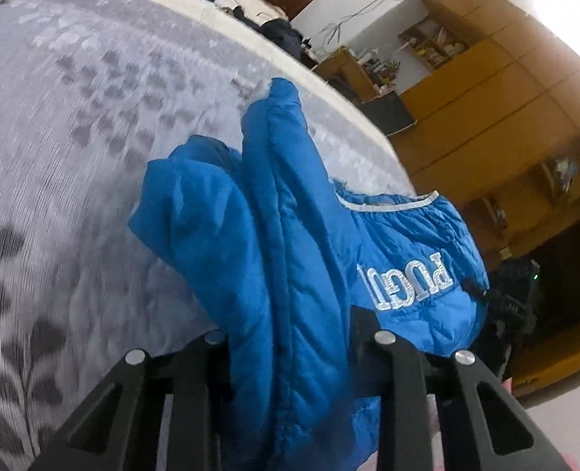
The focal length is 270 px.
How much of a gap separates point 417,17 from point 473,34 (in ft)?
3.394

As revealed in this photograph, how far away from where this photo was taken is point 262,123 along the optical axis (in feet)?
0.350

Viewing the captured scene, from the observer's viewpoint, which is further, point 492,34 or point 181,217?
point 492,34

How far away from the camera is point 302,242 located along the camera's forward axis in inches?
3.43

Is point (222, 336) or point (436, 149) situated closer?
point (222, 336)

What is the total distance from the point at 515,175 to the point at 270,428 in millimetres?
1899

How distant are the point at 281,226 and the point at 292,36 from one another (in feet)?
2.943

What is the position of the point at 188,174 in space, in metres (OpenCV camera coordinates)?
(-0.038, -0.023, 0.095)

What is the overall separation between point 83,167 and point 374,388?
22.6 centimetres

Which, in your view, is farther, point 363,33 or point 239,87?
point 363,33

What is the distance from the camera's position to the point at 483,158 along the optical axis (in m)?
1.400

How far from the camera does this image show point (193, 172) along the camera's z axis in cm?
9.5

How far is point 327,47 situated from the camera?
2.520 metres

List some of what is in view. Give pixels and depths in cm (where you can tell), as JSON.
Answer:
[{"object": "bed", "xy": [58, 153]}, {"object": "blue jacket", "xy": [298, 267], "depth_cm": 8.3}]

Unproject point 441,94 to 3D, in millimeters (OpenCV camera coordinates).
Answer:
(1181, -1097, 1649)

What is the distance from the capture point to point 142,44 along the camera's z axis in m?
0.244

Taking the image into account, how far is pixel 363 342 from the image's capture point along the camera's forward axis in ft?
0.261

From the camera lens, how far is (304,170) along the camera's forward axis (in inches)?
3.83
